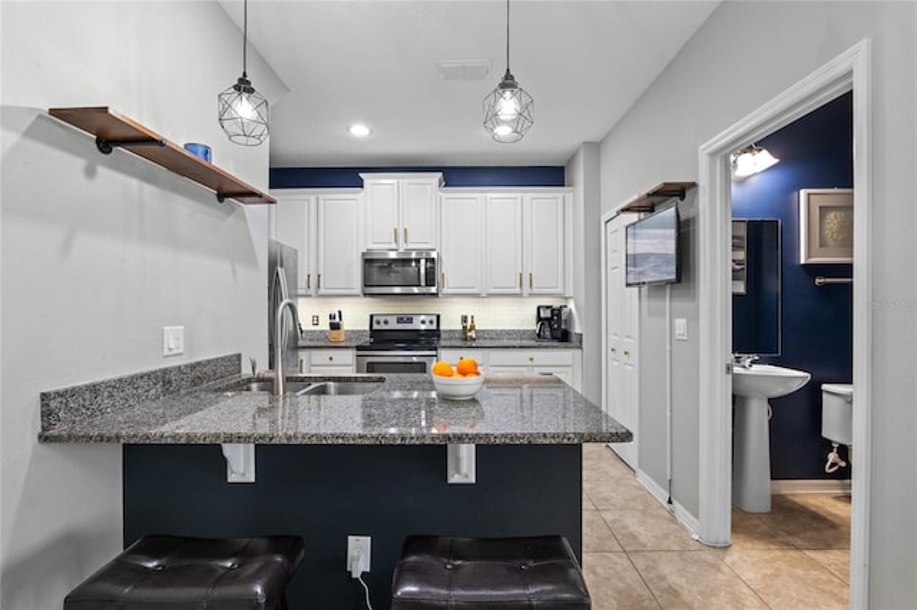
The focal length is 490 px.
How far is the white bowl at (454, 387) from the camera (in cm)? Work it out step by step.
Edge pixels: (433, 385), (483, 384)
Actual size: about 16.8 cm
Apparent size = sqrt((483 - 433)^2 + (385 - 384)^2) = 50 px
Depth = focal length * actual size / apparent size = 490 * 16.8 / 50 = 164.6 cm
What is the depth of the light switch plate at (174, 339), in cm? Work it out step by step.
Edge pixels: (173, 325), (173, 356)
Actual size: about 11.9 cm
Apparent size = 356 - 325 = 31 px
Depth = focal length * actual size / apparent size = 490 * 11.9 / 31 = 188.1 cm
